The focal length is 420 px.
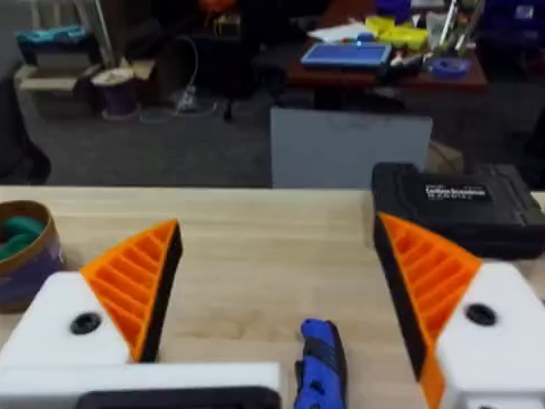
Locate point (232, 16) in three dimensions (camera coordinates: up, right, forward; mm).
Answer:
(1353, -291, 2964)

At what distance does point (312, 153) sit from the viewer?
66.53 inches

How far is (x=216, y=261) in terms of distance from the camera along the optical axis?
61.6 centimetres

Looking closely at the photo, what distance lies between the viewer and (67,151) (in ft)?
8.972

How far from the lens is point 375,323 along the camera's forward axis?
20.42 inches

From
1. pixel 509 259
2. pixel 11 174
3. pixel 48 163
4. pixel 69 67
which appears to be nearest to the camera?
pixel 509 259

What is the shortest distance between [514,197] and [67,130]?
3057mm

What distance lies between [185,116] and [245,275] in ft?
8.672

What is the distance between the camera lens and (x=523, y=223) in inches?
22.03

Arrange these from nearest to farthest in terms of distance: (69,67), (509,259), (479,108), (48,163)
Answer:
1. (509,259)
2. (48,163)
3. (479,108)
4. (69,67)

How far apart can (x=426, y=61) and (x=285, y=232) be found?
3.610 ft

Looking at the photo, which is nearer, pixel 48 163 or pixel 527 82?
pixel 48 163

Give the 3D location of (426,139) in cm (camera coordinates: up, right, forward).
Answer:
(24.3, 56.9, 153.6)

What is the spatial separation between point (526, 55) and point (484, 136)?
132.5 cm

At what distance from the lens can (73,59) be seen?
3168mm

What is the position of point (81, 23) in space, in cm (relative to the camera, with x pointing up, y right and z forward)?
(153.8, -162.2, 349.1)

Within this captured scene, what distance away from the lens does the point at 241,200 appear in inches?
28.71

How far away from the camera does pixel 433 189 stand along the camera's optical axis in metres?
0.627

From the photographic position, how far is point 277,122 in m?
1.644

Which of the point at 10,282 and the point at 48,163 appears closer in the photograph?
the point at 10,282

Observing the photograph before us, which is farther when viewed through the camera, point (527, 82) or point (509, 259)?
point (527, 82)

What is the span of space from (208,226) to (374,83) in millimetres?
952

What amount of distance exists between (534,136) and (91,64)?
3.119 meters
